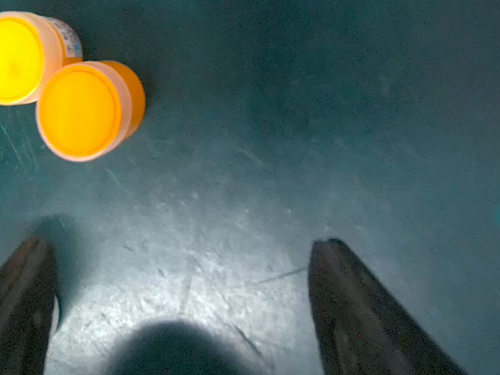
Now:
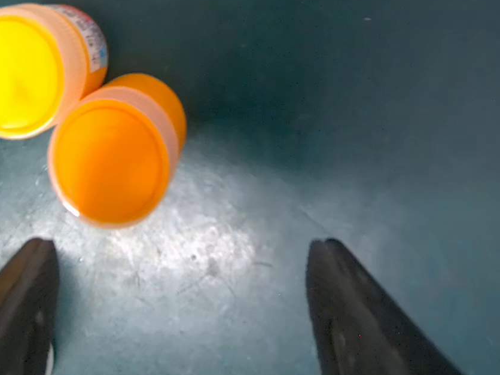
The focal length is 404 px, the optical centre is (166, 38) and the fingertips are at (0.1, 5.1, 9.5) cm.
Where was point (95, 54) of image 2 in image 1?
[70, 46]
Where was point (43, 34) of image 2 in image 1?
[27, 26]
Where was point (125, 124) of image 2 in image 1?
[88, 81]
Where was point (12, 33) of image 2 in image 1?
[7, 28]
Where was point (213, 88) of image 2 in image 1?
[162, 65]
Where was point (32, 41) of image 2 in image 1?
[21, 32]
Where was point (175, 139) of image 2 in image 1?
[131, 96]
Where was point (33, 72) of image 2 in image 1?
[22, 54]
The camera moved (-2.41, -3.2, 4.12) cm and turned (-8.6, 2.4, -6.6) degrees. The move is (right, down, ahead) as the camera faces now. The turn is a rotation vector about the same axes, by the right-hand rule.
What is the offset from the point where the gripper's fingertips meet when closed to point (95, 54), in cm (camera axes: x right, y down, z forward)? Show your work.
Same point in image 1: (70, 46)
Lens distortion: small
Corrected for the turn = (70, 46) rotated by (8.6, -2.4, 6.6) degrees = (54, -27)
Shift in y = -27 - 54 = -81 px
Pixels from centre = -27 - 38 = -65 px
Depth = (focal length × move down - pixels from centre × move ahead) / shift = (404 × (-3.2) - (-65) × 4.12) / (-81) = (-1292.8 - (-267.8)) / (-81) = -1025 / (-81) = 12.7 cm
Right of the camera = (x - centre x) × depth / focal length = (95 - 166) × 12.7 / 404 = -2.2 cm
Down from the camera = (y - centre y) × depth / focal length = (54 - 38) × 12.7 / 404 = 0.5 cm
From the fingertips = (right, down, depth) - fingertips = (-2.2, 0.5, 12.7) - (0.1, 5.1, 9.5) = (-2.3, -4.6, 3.2) cm
If I closed now, would that point be between the fingertips? no
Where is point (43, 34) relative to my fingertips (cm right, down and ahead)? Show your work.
Same point in image 1: (27, 26)
Lens distortion: small
Corrected for the turn = (27, 26) rotated by (8.6, -2.4, 6.6) degrees = (11, -54)
Shift in y = -54 - 34 = -88 px
Pixels from centre = -54 - 38 = -92 px
Depth = (focal length × move down - pixels from centre × move ahead) / shift = (404 × (-3.2) - (-92) × 4.12) / (-88) = (-1292.8 - (-379.04)) / (-88) = -913.76 / (-88) = 10.4 cm
Right of the camera = (x - centre x) × depth / focal length = (43 - 166) × 10.4 / 404 = -3.2 cm
Down from the camera = (y - centre y) × depth / focal length = (34 - 38) × 10.4 / 404 = -0.1 cm
From the fingertips = (right, down, depth) - fingertips = (-3.2, -0.1, 10.4) - (0.1, 5.1, 9.5) = (-3.3, -5.2, 0.9) cm
If I closed now, would that point be between the fingertips? no
